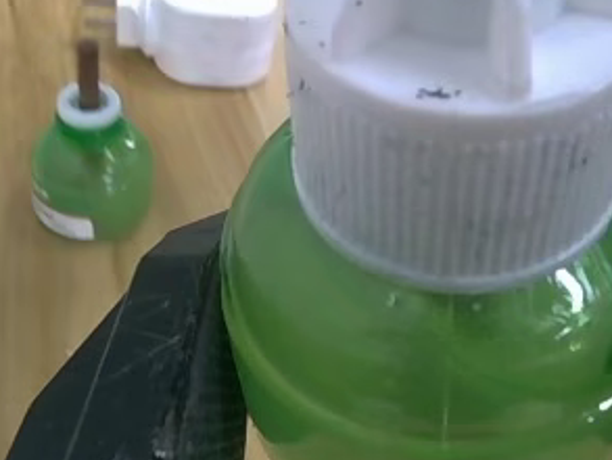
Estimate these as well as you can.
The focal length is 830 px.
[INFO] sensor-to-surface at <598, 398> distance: 0.06 metres.
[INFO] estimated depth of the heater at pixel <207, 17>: 0.37 metres.
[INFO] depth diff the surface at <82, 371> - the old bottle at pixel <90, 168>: -0.23 metres.
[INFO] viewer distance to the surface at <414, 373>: 0.06 metres.
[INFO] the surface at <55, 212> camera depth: 0.31 metres.
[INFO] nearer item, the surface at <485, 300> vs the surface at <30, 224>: The surface at <485, 300>.
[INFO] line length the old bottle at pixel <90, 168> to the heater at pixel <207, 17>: 0.10 metres.
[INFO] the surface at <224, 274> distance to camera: 0.07 metres.
